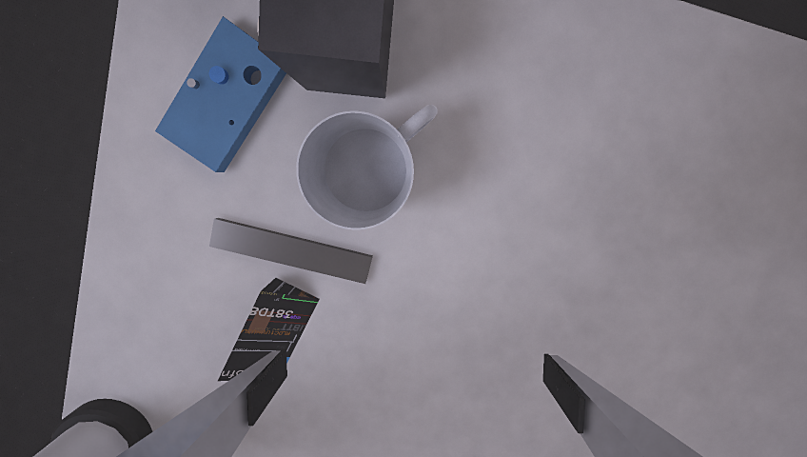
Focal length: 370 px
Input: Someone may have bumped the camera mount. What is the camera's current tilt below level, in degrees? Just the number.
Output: 80
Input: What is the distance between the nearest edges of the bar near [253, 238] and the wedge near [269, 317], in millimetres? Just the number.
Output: 17
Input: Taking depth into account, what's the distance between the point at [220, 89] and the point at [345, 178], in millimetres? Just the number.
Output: 127
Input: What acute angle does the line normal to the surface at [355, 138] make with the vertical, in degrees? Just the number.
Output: 0
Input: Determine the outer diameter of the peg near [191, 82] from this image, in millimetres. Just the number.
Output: 7
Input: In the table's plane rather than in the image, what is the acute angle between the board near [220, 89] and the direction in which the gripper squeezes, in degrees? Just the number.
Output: 55
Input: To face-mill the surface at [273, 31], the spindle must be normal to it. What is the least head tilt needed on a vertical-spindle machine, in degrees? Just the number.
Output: 0
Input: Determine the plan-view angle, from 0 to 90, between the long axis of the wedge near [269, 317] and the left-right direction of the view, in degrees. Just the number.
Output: 62
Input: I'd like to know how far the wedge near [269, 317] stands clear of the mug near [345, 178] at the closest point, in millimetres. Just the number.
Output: 92
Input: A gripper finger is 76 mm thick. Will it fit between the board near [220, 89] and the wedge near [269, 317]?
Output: Yes
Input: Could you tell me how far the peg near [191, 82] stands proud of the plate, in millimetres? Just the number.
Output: 6
